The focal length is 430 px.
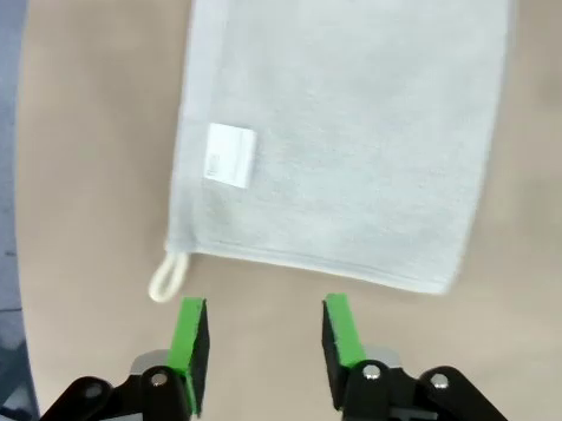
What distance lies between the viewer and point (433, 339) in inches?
10.41

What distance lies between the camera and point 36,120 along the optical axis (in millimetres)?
234

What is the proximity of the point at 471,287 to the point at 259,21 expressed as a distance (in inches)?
8.06

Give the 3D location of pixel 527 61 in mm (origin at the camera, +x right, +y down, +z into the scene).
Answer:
(145, -86, 212)

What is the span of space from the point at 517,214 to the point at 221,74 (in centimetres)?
19.5

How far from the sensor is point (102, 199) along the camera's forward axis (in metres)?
0.247

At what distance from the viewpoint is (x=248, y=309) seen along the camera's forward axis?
0.861 feet

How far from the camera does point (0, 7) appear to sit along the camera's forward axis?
1028 millimetres

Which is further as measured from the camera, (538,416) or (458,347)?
(538,416)

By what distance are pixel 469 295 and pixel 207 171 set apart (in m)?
0.181

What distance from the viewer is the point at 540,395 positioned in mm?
279

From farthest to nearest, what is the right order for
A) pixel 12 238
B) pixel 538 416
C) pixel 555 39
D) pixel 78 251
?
pixel 12 238, pixel 538 416, pixel 78 251, pixel 555 39

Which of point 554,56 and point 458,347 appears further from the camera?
point 458,347

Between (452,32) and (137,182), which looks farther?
(137,182)

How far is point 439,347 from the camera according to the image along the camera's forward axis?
10.48 inches

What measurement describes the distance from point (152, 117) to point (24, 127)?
0.300ft

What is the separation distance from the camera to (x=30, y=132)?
0.237m

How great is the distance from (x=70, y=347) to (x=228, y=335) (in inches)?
4.88

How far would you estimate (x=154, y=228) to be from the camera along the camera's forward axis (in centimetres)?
25.0

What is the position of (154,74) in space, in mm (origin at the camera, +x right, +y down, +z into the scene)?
(-71, -76, 225)

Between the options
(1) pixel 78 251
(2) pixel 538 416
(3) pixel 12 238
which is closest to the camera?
(1) pixel 78 251

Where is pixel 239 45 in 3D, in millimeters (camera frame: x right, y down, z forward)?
(-22, -89, 218)

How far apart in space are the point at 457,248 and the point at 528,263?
0.056 meters
